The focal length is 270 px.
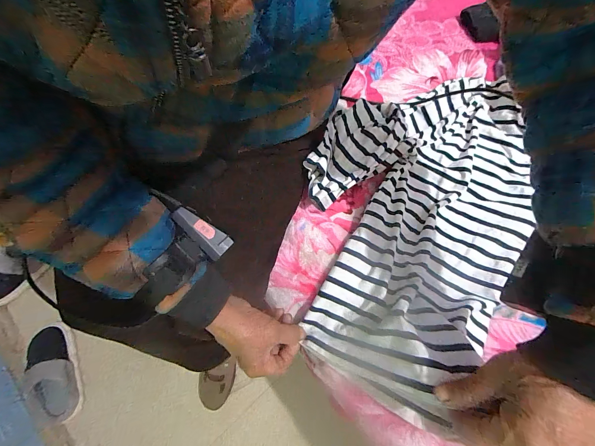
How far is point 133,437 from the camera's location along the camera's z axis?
2.303 feet

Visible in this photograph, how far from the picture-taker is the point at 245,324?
28.8cm

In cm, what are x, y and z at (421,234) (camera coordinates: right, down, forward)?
(17.2, 1.6, 37.4)

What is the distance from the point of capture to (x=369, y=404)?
0.326 m

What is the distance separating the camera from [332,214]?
394mm

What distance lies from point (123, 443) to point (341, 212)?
825 millimetres

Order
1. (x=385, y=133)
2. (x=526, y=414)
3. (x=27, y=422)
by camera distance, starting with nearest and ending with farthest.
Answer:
(x=526, y=414) → (x=385, y=133) → (x=27, y=422)

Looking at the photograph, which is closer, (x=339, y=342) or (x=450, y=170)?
(x=339, y=342)

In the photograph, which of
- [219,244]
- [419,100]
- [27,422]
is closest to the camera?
[219,244]

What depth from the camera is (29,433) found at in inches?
23.85

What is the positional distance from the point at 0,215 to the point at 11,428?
0.724 m

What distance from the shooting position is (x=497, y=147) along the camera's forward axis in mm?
425

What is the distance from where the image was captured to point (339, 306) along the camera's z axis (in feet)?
1.098

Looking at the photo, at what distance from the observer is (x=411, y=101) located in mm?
461

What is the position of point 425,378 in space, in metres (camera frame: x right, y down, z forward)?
(0.114, 0.139, 0.241)

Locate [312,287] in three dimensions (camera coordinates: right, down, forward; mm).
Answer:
(20, 86, 360)

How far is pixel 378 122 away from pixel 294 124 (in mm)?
157

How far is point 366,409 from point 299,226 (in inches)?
9.63

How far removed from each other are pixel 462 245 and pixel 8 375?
1.053 m

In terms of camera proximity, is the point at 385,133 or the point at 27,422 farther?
the point at 27,422

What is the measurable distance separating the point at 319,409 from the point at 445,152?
0.726m

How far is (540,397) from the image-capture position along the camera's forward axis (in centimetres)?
17.2

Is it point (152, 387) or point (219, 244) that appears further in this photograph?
point (152, 387)
